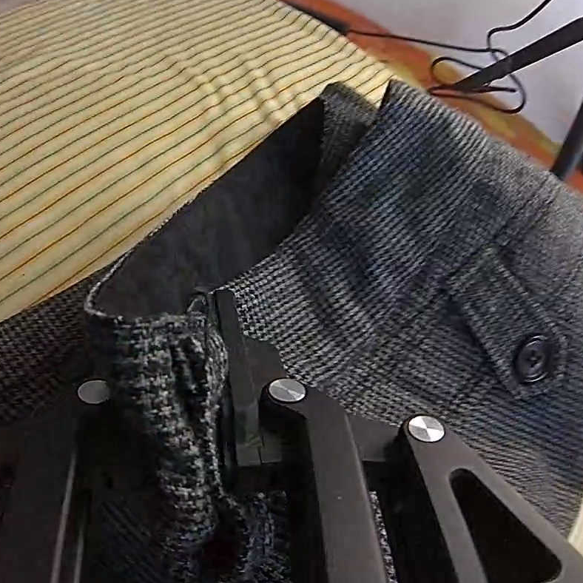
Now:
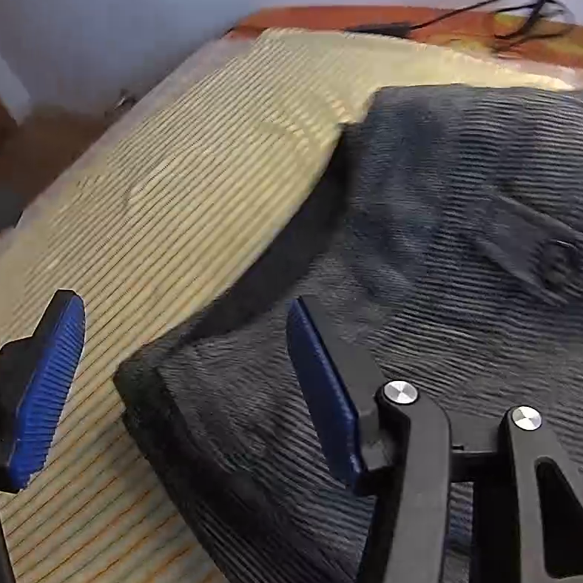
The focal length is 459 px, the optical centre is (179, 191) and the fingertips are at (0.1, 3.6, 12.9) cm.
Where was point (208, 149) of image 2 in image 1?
[92, 65]
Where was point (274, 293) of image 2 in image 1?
[173, 282]
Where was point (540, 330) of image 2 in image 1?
[498, 420]
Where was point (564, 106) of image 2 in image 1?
[569, 197]
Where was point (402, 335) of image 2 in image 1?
[358, 390]
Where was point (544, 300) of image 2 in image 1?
[510, 391]
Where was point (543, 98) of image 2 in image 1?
[553, 180]
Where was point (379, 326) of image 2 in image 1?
[333, 372]
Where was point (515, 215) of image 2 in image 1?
[506, 290]
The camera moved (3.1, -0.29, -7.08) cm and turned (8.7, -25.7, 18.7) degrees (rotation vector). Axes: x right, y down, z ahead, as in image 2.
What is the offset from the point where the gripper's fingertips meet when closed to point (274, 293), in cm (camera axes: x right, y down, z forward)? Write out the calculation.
In image 1: (173, 282)
Lens distortion: small
Without the rotation = (173, 282) rotated by (-8.7, 25.7, -18.7) degrees = (443, 332)
Parallax in x = 443 - 274 = 169 px
Pixels from centre = 443 - 179 = 264 px
Depth = (focal length * move right - pixels from centre * move ahead) / parallax = (459 * 3.1 - 264 * (-7.08)) / 169 = (1422.9 - (-1869.12)) / 169 = 3292.02 / 169 = 19.5 cm
Right of the camera: about 4.2 cm
Down from the camera: about 4.5 cm
From the fingertips = (right, down, depth) - fingertips = (4.2, 4.5, 19.5) - (0.1, 3.6, 12.9) = (4.1, 0.9, 6.6) cm
If I closed now, would that point be between the fingertips? no
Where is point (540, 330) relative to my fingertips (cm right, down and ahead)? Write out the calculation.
In image 1: (498, 420)
Lens distortion: too large to triangulate
Depth by eye: about 13.1 cm
Right of the camera: about 14.1 cm
Down from the camera: about 5.4 cm
From the fingertips = (right, down, depth) - fingertips = (14.1, 5.4, 13.1) - (0.1, 3.6, 12.9) = (14.0, 1.8, 0.2) cm
If I closed now, would that point be between the fingertips? no
